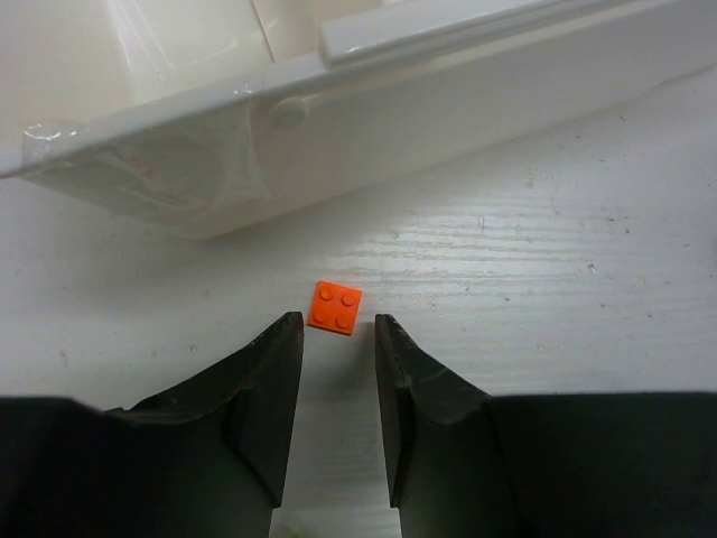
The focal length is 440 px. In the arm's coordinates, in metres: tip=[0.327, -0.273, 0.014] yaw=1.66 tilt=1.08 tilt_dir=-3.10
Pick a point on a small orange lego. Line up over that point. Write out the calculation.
Small orange lego: at (334, 306)
Going straight down, the gripper lands at: (343, 324)
Gap right in the image ≈ -0.003 m
Gap up in the image ≈ 0.006 m
Image right, in the arm's axes = (cos(yaw), sin(yaw)) = (cos(1.66), sin(1.66)) = (-0.089, 0.996)
Image up, in the arm's axes = (-sin(yaw), cos(yaw)) = (-0.996, -0.089)
Move = gap right · image right + gap up · image up = -0.003 · (-0.089, 0.996) + 0.006 · (-0.996, -0.089) = (-0.006, -0.004) m
New position = tip + move = (0.327, -0.273) + (-0.006, -0.004) = (0.321, -0.277) m
Length of the move = √((-0.006)² + (-0.004)²) = 0.007 m
Lined up before moving (within 0.02 m)? 0.007 < 0.02, so yes
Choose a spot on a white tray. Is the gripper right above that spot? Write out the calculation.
White tray: at (403, 124)
Going straight down, the gripper lands at: (343, 324)
Gap right in the image ≈ 0.012 m
Gap up in the image ≈ 0.044 m
Image right, in the arm's axes = (cos(yaw), sin(yaw)) = (cos(1.66), sin(1.66)) = (-0.089, 0.996)
Image up, in the arm's axes = (-sin(yaw), cos(yaw)) = (-0.996, -0.089)
Move = gap right · image right + gap up · image up = 0.012 · (-0.089, 0.996) + 0.044 · (-0.996, -0.089) = (-0.045, 0.008) m
New position = tip + move = (0.327, -0.273) + (-0.045, 0.008) = (0.282, -0.265) m
Length of the move = √((-0.045)² + 0.008²) = 0.046 m
Lined up (within 0.02 m)? 0.046 ≥ 0.02, so no
